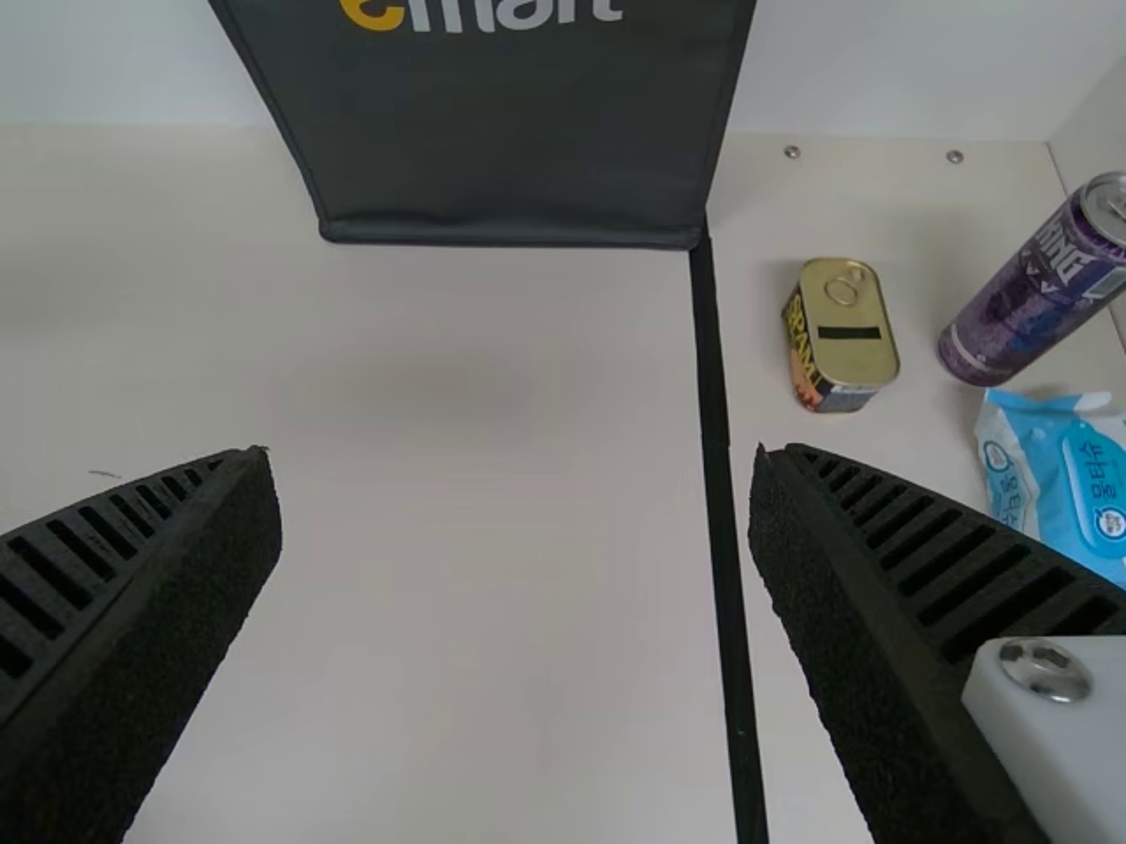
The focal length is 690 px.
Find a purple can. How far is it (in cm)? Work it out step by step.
Position in the image: (1038, 291)
Edges: (1017, 252), (1088, 320)
Size in pixels = sqrt((1088 - 1017)^2 + (320 - 252)^2) = 98 px
Physical size: about 5.7 cm
Depth = focal length * physical size / size in pixels = 690 * 5.7 / 98 = 40.1 cm
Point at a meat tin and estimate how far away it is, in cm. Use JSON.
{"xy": [843, 336], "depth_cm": 45.5}
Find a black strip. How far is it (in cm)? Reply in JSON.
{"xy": [720, 424], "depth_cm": 47.8}
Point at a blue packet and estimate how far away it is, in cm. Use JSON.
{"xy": [1056, 480], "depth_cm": 40.8}
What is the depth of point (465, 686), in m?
0.405
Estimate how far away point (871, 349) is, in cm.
45.1
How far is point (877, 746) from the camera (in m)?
0.072
